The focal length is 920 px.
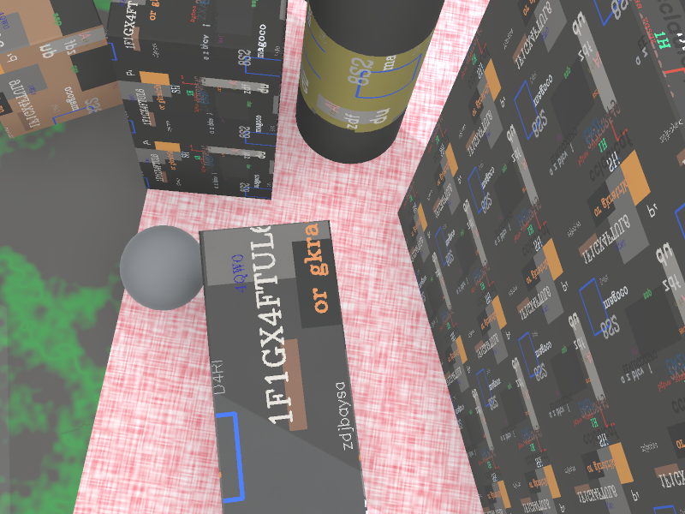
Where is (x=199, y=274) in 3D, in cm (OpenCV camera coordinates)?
(-7.1, 0.9, 45.2)

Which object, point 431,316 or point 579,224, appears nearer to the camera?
point 579,224

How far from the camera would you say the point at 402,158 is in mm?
517

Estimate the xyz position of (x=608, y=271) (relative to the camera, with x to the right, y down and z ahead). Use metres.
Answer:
(0.078, 0.004, 0.269)

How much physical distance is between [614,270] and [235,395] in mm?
171

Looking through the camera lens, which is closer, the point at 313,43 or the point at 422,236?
the point at 313,43

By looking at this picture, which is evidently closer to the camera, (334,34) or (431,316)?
(334,34)

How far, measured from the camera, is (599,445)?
0.987 ft

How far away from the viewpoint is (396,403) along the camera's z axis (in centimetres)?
47.3

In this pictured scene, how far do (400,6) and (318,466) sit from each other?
0.620 feet

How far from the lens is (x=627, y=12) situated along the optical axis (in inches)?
9.02

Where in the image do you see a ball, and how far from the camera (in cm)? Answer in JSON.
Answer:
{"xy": [162, 267], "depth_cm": 44.0}

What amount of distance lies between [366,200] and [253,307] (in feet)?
0.466

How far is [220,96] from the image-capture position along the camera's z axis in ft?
1.286

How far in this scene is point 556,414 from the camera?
33.4cm

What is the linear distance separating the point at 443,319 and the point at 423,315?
33mm

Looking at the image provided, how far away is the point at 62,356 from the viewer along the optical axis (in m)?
0.464

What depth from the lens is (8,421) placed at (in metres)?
0.451

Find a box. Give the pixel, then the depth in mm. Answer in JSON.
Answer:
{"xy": [201, 91], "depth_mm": 389}
